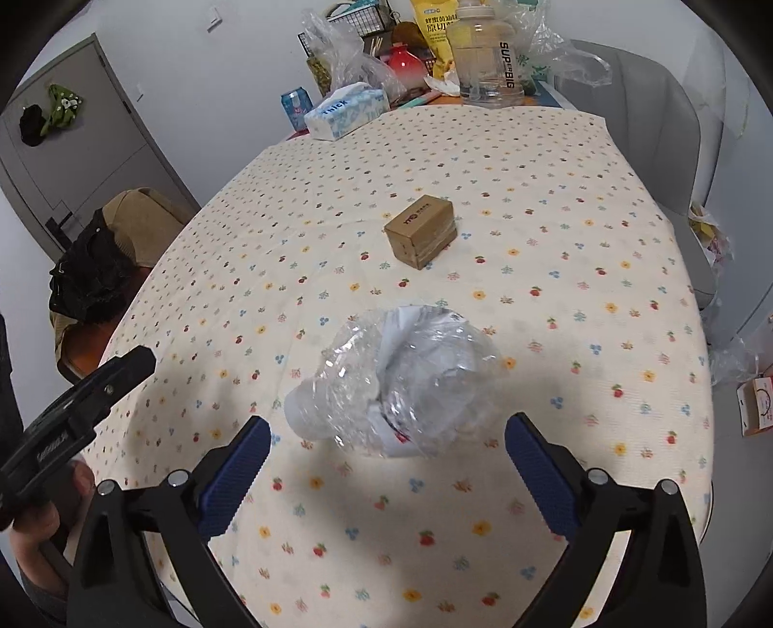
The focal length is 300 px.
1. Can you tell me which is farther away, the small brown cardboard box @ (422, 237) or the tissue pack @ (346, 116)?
tissue pack
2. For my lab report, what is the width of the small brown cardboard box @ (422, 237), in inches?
1.5
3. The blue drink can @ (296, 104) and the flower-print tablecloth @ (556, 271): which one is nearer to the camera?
flower-print tablecloth
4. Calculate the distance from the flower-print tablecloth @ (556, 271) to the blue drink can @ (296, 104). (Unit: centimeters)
67.5
